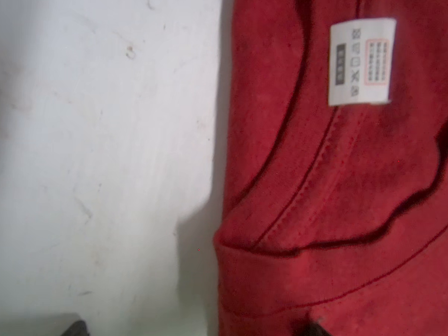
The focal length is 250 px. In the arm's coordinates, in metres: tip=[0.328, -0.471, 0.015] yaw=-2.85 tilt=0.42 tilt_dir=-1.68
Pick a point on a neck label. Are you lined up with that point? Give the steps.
Neck label: pixel (359, 61)
Spot straight below the gripper: (199, 333)
Error right in the image: about 0.054 m
Error up in the image: about 0.092 m
Image right, in the arm's axes = (cos(yaw), sin(yaw)) = (cos(-2.85), sin(-2.85)) = (-0.958, -0.287)
Image up, in the arm's axes = (-sin(yaw), cos(yaw)) = (0.287, -0.958)
Move = error right * image right + error up * image up = 0.054 * (-0.958, -0.287) + 0.092 * (0.287, -0.958) = (-0.025, -0.104) m
Goal = tip + move = (0.328, -0.471) + (-0.025, -0.104) = (0.303, -0.575) m
Length of the move = sqrt((-0.025)^2 + (-0.104)^2) = 0.107 m
Lined up (within 0.02 m)? 0.107 >= 0.02, so no
